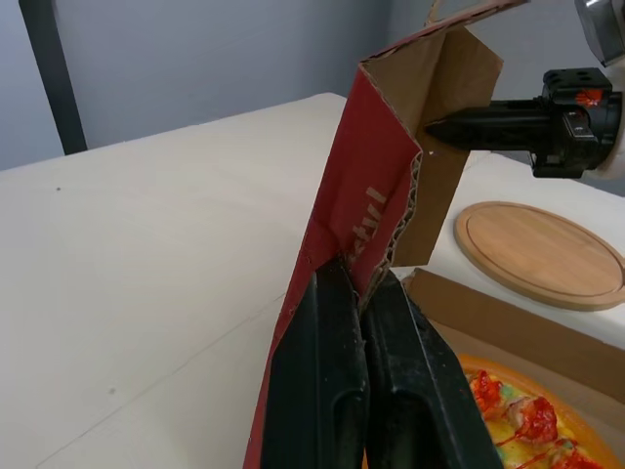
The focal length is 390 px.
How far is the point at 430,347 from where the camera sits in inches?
2.54

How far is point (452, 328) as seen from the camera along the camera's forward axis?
33.5 centimetres

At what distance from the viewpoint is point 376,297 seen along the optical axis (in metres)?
0.071

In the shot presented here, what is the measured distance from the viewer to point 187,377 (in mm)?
277

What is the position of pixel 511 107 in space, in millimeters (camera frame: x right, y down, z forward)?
(124, -79, 239)

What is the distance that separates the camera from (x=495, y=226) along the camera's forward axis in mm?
483

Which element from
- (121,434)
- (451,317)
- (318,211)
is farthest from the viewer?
(451,317)

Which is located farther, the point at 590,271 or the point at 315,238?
the point at 590,271

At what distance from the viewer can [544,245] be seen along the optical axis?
45.9 centimetres

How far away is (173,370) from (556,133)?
0.296 m

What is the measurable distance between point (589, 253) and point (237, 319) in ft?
1.372

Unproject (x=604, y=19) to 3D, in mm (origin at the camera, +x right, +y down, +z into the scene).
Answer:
(146, -108, 192)

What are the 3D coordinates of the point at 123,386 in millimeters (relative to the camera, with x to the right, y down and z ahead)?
(-132, 106, 267)

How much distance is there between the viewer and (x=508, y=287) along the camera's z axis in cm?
40.1

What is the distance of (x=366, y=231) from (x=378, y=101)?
0.027 m

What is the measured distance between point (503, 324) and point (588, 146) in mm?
164

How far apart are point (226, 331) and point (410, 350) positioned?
27.4 cm

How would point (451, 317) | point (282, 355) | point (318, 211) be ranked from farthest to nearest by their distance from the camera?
point (451, 317), point (318, 211), point (282, 355)

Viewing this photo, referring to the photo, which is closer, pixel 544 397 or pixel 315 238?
pixel 315 238

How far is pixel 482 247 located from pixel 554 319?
0.349 feet

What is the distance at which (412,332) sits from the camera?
0.066 meters

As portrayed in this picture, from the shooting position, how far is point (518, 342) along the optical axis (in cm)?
31.5

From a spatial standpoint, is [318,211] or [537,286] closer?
[318,211]
